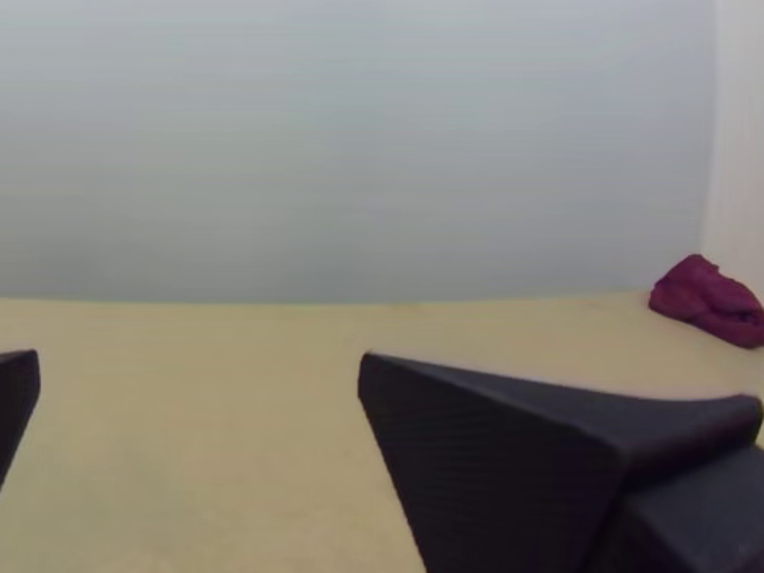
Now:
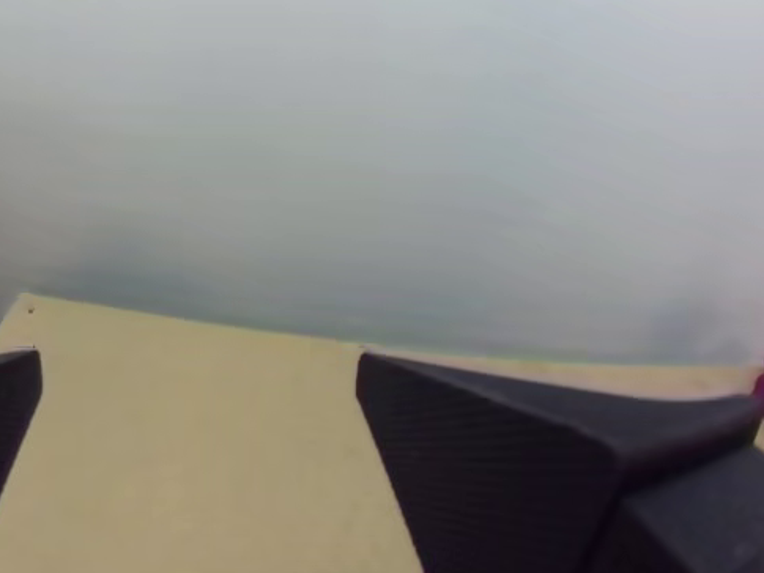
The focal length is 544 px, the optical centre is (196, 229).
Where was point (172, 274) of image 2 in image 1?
[16, 244]
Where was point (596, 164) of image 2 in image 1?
[417, 86]
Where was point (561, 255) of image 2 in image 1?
[403, 180]
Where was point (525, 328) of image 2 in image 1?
[385, 262]
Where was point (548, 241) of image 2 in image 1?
[387, 167]
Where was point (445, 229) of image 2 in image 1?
[279, 163]
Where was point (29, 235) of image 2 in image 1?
out of view
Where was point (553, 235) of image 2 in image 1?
[390, 160]
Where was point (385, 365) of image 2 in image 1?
on the gripper
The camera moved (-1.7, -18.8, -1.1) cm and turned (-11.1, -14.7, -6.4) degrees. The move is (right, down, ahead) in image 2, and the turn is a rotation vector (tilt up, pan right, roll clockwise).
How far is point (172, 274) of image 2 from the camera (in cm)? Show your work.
In image 1: (16, 244)
Lens distortion: small
Without the rotation = (16, 244) rotated by (11.1, 14.7, 6.4) degrees = (165, 127)
Parallax in y = 127 − 274 = -147 px
Pixels from centre = 127 − 229 = -102 px
Depth = (focal length × move down − pixels from centre × move ahead) / parallax = (544 × (-18.8) − (-102) × (-1.1)) / (-147) = (-10227.2 − 112.2) / (-147) = -10339.4 / (-147) = 70.3 cm
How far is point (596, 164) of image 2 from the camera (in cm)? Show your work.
In image 1: (417, 86)
Lens distortion: too large to triangulate
Estimated depth ≈ 54.7 cm
